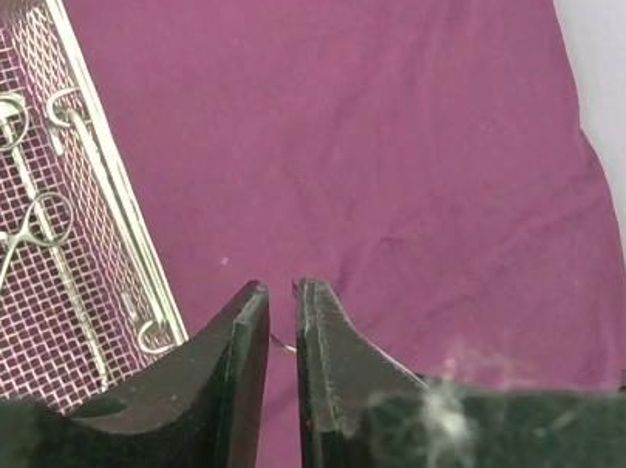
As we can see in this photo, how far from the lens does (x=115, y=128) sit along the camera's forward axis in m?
0.338

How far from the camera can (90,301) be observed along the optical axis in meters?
0.324

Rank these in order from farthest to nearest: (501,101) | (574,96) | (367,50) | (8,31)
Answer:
(574,96) > (501,101) > (367,50) > (8,31)

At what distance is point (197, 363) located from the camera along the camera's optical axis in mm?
91

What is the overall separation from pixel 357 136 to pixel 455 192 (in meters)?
0.118

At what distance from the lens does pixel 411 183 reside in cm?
48.8

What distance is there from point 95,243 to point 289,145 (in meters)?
0.157

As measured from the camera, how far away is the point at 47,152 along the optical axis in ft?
1.021

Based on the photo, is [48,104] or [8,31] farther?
[8,31]

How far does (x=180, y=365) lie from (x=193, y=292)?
0.282m

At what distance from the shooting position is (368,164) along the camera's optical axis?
1.506 feet

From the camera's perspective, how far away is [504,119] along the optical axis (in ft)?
1.872

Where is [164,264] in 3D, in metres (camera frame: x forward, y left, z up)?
(0.356, 0.087, -0.018)

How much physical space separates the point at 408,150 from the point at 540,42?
9.56 inches

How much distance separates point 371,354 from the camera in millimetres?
95

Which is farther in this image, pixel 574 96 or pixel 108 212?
pixel 574 96

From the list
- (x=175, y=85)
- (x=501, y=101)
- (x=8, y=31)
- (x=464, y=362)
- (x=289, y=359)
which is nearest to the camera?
(x=8, y=31)

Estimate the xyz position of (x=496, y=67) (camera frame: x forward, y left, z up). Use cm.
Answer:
(56.7, -17.4, 15.8)

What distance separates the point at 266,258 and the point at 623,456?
371 mm

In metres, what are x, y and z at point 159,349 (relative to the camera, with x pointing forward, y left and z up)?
(0.285, 0.072, -0.054)

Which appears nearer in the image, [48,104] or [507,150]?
[48,104]

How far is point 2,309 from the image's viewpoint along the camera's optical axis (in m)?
0.296

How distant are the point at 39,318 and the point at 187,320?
8.5 cm
